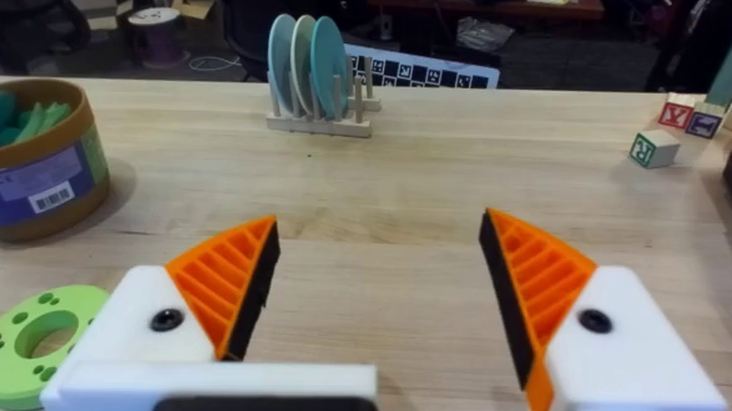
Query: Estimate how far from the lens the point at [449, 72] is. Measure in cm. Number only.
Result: 146.4
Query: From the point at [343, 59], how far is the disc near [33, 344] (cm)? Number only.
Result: 40.1
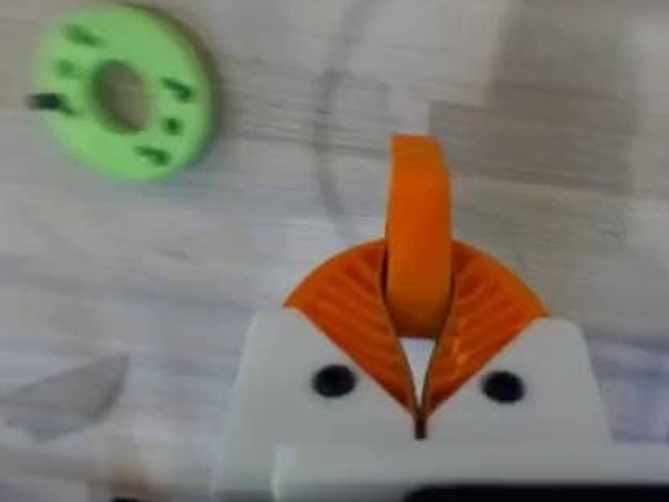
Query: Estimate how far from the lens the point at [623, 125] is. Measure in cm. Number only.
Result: 28.7
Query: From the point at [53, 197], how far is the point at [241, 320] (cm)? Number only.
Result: 12.9
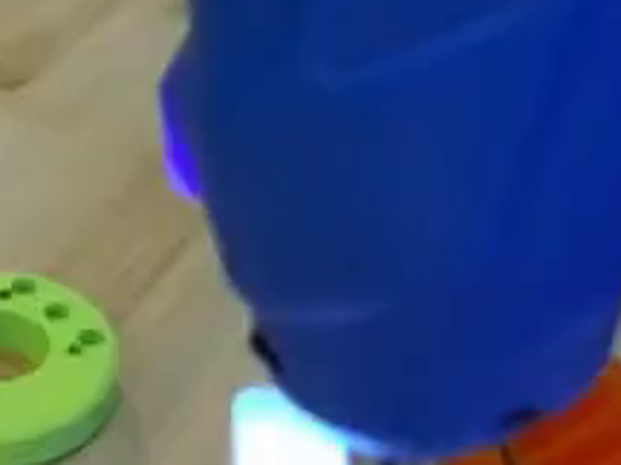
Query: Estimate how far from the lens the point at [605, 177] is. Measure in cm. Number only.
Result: 9.7
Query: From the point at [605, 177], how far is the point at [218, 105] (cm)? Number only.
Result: 3.6
